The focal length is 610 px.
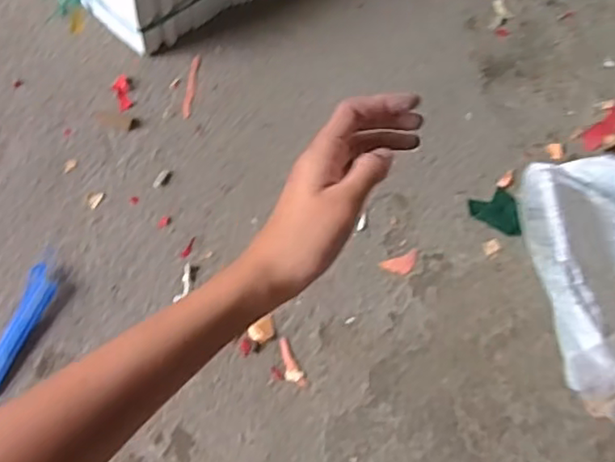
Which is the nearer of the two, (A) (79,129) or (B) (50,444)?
(B) (50,444)

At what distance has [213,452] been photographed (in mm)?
593

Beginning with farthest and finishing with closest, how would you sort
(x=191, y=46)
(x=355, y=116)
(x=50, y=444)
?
(x=191, y=46) → (x=355, y=116) → (x=50, y=444)

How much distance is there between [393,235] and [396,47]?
0.887 feet

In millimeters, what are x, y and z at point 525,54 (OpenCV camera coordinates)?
(294, -244, 835)

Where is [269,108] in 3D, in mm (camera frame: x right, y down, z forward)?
(-50, -155, 747)

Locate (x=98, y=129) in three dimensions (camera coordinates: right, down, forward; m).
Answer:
(-0.254, -0.123, 0.703)

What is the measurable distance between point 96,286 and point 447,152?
0.441m

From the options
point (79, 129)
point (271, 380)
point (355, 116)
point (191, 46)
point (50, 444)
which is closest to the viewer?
point (50, 444)

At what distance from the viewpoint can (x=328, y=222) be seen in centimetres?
32.3

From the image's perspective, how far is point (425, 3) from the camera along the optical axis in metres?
0.848

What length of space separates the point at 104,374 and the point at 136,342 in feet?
0.068

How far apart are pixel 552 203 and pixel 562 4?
612mm

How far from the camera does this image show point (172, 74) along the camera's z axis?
0.745m

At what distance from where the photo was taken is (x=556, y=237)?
385mm

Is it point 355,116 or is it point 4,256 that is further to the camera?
point 4,256

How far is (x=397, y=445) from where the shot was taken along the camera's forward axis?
626 millimetres

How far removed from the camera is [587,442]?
0.655 meters

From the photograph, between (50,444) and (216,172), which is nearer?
(50,444)

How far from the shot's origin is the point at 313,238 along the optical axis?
1.055 ft

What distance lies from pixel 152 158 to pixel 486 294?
1.328 ft

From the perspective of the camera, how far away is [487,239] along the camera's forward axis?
2.371 ft

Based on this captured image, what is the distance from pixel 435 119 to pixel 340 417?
14.96 inches
